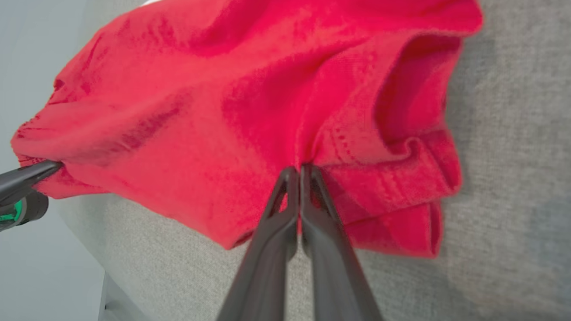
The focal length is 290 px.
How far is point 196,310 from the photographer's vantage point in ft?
0.592

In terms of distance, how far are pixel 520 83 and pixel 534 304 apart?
54mm

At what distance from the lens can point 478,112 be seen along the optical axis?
0.078 m

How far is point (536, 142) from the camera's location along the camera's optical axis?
6.8cm

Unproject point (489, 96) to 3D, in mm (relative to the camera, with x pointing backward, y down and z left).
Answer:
(-76, -17, -55)

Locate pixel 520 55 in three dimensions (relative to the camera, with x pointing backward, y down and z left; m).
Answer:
(-0.071, -0.027, -0.060)

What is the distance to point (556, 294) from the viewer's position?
0.213 feet

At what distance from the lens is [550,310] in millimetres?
66

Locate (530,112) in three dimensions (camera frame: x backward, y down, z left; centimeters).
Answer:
(-6.9, -1.2, -6.1)

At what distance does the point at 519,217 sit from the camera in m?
0.070

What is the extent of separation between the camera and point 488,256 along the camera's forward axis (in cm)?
7.5

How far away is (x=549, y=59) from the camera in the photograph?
0.067 meters

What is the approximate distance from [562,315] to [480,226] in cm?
2.5

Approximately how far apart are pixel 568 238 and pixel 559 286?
0.012 meters

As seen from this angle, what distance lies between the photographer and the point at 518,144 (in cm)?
7.1

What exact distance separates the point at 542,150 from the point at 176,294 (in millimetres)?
209
